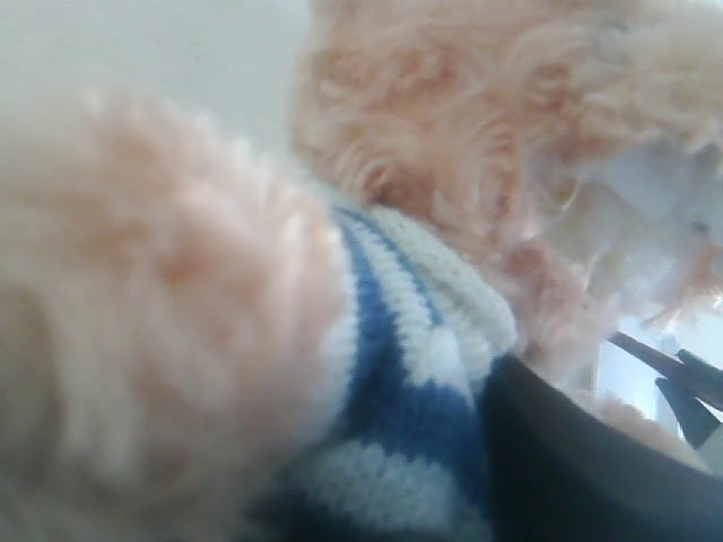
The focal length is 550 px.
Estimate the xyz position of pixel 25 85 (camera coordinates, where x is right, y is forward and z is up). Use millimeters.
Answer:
(-123, 208, 59)

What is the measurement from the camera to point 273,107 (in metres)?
0.290

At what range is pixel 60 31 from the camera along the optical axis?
0.220m

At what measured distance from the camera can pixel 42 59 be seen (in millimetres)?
213

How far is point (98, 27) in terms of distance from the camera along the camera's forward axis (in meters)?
0.232

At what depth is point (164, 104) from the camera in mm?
246

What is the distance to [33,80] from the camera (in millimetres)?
210

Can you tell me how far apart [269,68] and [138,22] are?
0.069 m

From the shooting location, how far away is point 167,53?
0.825 feet

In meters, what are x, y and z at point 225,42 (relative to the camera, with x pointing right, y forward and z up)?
(-0.066, 0.276, 0.100)

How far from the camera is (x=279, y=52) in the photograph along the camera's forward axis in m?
0.300

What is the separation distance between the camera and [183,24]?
0.855ft

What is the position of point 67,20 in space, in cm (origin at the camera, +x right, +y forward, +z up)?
(-11.6, 22.3, 8.9)
